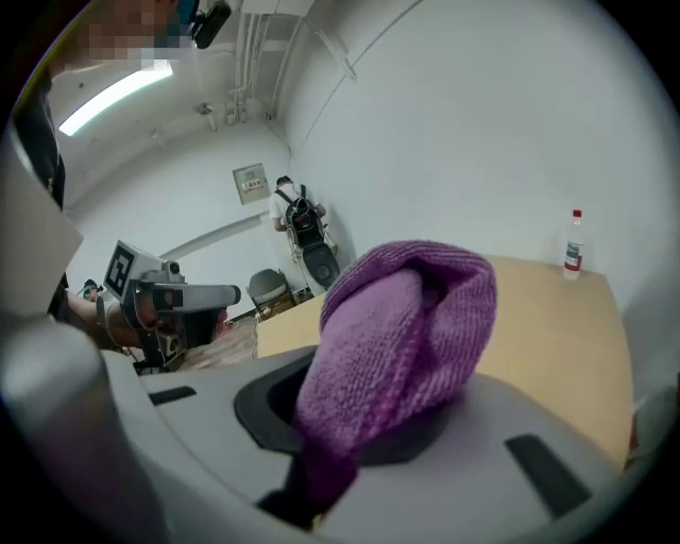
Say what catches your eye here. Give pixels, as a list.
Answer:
- cloth (409, 318)

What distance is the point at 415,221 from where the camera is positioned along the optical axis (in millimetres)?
913

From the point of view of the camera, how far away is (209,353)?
1.62 m

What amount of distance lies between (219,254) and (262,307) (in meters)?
1.12

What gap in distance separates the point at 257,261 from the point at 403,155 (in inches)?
92.04

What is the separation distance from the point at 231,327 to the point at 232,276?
846mm

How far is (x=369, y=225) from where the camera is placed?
1.33m

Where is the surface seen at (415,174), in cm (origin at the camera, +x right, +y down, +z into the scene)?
(40.6, -51.8, 77.5)

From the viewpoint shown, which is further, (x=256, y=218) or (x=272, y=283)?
(x=256, y=218)

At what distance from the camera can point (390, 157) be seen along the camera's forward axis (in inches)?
33.77

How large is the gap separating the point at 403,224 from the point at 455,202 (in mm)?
388

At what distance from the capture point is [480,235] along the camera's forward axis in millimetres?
605

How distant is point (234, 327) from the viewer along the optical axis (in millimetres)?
2146

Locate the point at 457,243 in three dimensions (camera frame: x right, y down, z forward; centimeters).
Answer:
(60.2, -12.3, 73.3)

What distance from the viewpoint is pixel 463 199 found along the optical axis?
0.61 metres

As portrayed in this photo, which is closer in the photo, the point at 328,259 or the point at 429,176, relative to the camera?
the point at 429,176

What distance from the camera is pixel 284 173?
7.263 feet

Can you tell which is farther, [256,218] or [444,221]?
[256,218]
